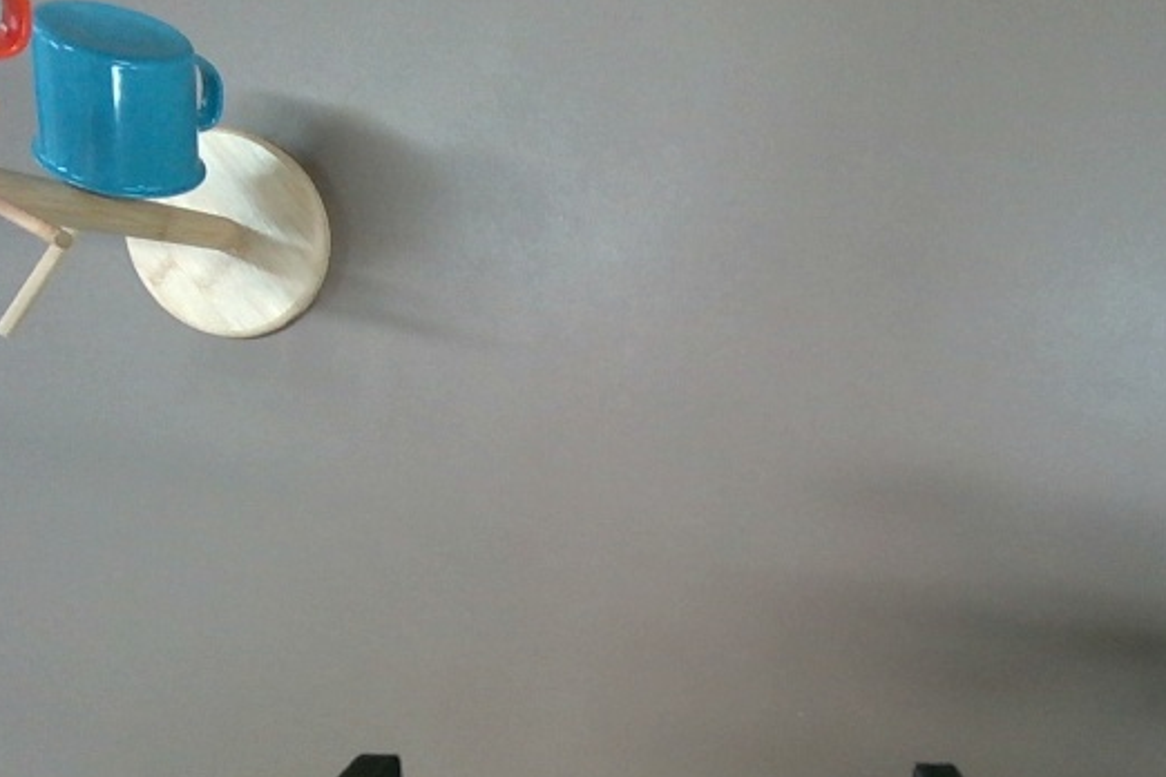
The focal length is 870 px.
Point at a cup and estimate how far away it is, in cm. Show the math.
Pixel: (128, 97)
Edge pixels: (127, 10), (127, 197)
Apparent size = 197 − 10 = 187 px
True size ≈ 9.0 cm
Distance = focal length × true size / apparent size = 870 × 9.0 / 187 = 41.9 cm
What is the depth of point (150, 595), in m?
0.616
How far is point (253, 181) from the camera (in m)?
0.553
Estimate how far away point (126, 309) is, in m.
0.580
